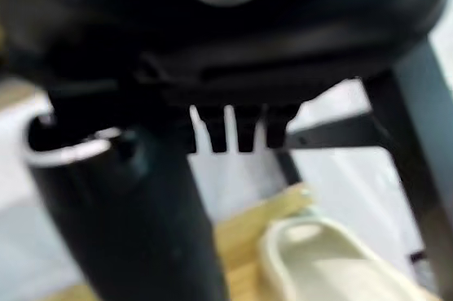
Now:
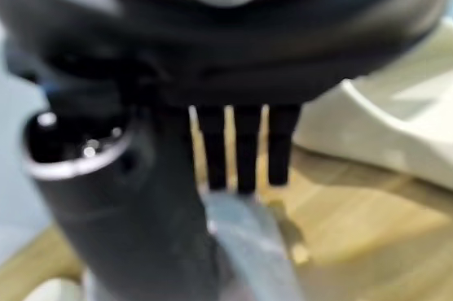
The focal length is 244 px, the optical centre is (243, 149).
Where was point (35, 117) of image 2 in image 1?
on the gripper
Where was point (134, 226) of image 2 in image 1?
on the gripper
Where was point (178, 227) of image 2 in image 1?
on the gripper
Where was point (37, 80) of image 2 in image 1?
on the gripper
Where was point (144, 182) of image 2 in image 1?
on the gripper
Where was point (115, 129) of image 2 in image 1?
on the gripper
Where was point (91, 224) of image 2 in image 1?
on the gripper
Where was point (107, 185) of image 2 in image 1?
on the gripper
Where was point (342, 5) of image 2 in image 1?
on the gripper
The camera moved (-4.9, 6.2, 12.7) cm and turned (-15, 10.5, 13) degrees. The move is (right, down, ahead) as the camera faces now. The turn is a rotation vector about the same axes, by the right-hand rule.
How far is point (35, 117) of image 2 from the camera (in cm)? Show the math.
Match in image 1: it moves with the camera, so can't triangulate
Depth by eye ≈ 5.2 cm
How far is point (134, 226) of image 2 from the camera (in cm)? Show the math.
Match in image 1: it moves with the camera, so can't triangulate
Depth by eye ≈ 5.6 cm
